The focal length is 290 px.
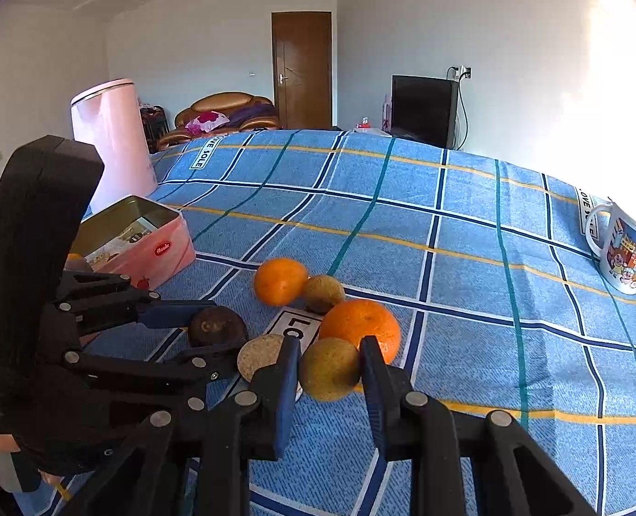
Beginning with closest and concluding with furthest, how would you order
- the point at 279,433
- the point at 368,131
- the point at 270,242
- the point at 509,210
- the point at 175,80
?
1. the point at 279,433
2. the point at 270,242
3. the point at 509,210
4. the point at 368,131
5. the point at 175,80

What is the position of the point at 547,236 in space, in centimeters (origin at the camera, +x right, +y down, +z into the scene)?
(28.5, -3.1, 26.9)

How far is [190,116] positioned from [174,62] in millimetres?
1059

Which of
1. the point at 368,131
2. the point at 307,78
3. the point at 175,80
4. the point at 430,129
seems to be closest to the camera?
the point at 430,129

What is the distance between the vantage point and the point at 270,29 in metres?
3.088

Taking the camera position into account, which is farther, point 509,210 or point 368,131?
point 368,131

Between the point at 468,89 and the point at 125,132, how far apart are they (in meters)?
1.656

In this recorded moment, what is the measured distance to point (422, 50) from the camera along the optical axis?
1561mm

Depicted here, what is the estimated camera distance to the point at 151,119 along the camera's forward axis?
306.0 cm

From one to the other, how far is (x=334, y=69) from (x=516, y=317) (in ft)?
14.928

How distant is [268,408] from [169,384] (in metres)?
0.055

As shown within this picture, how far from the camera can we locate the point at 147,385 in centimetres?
9.4

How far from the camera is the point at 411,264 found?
24.1 cm

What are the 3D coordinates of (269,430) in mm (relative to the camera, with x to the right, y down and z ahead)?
(-14, 48, 69)

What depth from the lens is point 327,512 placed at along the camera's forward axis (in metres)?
0.091

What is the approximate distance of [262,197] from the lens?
36.3cm

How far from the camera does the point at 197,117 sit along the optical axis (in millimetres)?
3120

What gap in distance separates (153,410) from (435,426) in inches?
3.81

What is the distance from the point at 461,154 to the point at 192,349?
1.285 feet

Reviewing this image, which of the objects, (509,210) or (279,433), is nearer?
(279,433)

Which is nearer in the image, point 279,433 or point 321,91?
point 279,433

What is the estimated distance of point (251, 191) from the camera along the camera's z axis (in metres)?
0.376

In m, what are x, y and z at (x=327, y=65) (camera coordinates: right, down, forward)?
(0.111, -2.949, 3.622)
